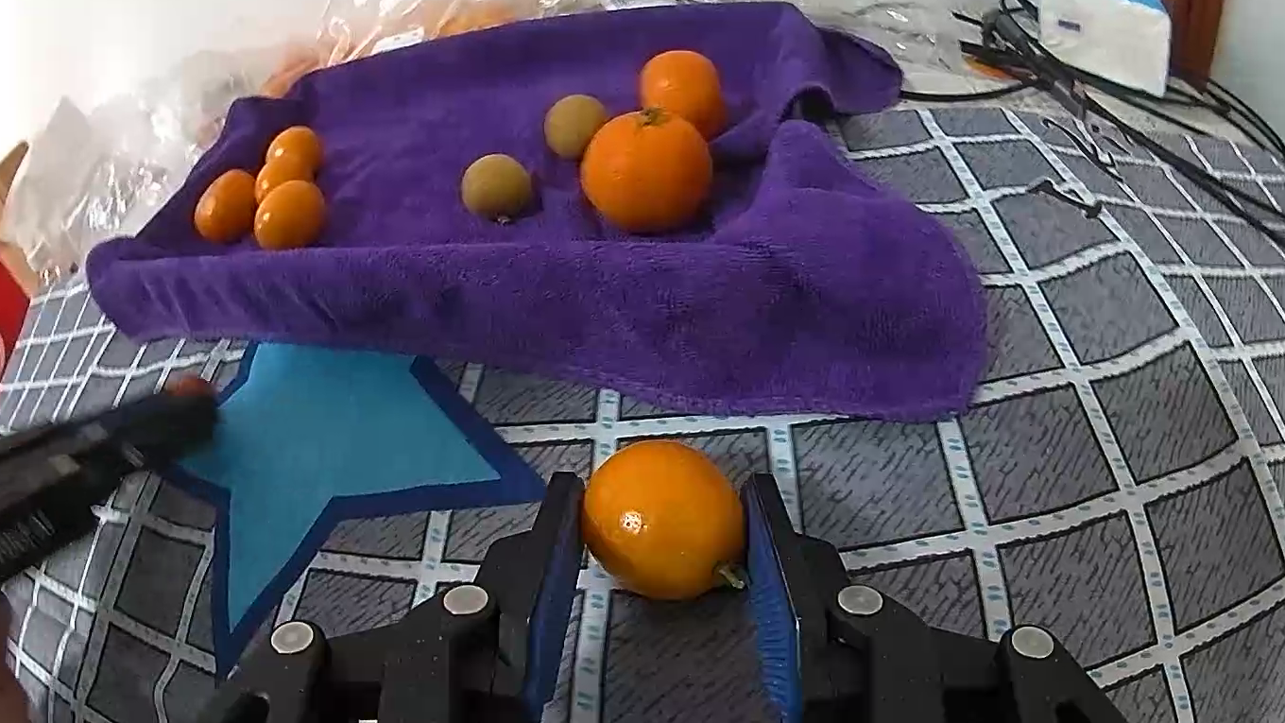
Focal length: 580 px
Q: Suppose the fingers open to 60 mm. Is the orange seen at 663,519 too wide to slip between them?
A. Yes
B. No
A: B
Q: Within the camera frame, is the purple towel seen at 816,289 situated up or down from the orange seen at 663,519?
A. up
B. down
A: A
